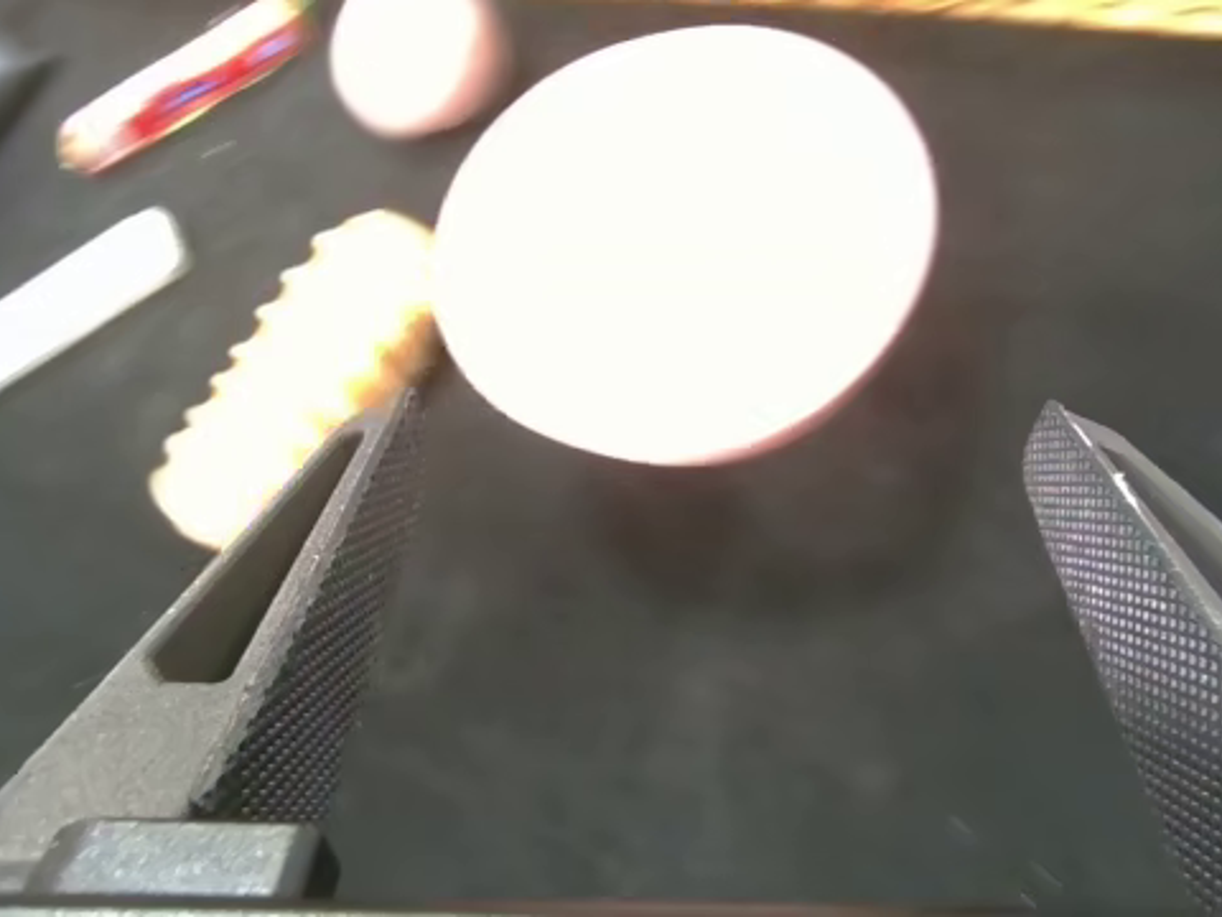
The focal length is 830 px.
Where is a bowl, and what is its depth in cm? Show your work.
Pixel: (683, 243)
Endpoints: (436, 245), (935, 245)
Apparent size = 935 - 436 = 499 px
Real size ~ 15.8 cm
Distance = focal length * real size / apparent size = 830 * 15.8 / 499 = 26.3 cm
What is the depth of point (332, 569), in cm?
10.0
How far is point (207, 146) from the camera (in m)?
0.419
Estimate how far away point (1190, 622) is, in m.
0.089
